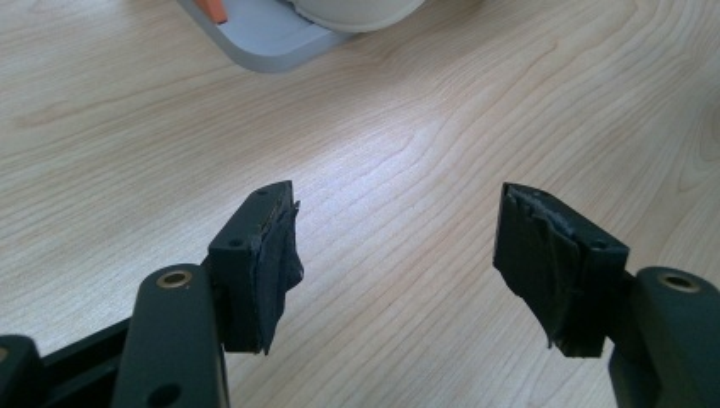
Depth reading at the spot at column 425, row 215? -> 7.2 inches
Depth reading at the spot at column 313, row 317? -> 5.9 inches
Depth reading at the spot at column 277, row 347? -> 5.6 inches
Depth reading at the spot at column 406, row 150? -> 7.7 inches
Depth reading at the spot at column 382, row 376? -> 5.8 inches
